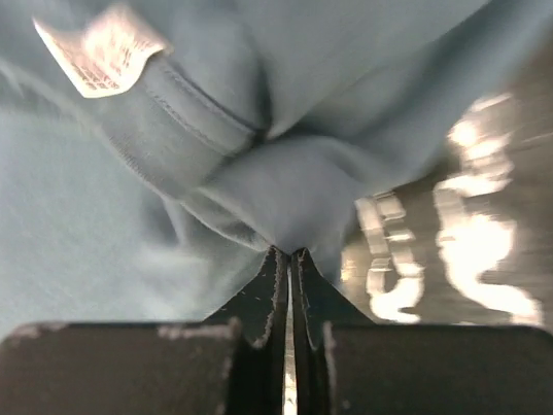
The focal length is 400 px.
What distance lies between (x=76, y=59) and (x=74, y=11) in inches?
0.67

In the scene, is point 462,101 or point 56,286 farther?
point 56,286

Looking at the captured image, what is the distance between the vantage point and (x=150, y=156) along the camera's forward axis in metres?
0.16

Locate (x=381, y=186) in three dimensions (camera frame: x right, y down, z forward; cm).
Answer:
(4.4, -0.9, 16.7)

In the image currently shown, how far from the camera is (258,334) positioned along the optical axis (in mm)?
74

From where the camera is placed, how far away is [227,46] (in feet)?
0.46

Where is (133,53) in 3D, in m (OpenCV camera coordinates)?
(-0.053, -0.057, 0.151)

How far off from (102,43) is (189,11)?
3.7cm

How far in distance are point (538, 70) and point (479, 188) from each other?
4.6 cm

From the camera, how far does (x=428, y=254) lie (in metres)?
0.17

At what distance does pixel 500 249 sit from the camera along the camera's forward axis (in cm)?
16.0

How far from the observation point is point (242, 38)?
0.14 metres

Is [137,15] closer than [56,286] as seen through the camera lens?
Yes

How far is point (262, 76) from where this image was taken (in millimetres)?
144

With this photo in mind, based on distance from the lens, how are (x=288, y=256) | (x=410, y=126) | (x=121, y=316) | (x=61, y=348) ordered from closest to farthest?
(x=61, y=348), (x=288, y=256), (x=410, y=126), (x=121, y=316)

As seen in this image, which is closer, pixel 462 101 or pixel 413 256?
pixel 462 101

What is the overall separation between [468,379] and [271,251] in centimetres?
10.9

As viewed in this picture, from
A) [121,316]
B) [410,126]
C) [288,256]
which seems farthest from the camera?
[121,316]

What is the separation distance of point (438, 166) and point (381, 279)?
0.190ft

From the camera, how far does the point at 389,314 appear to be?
18.8 centimetres

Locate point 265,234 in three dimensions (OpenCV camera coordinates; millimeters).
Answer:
(-4, 10, 153)

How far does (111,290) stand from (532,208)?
0.20m

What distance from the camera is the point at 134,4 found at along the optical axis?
0.15 m
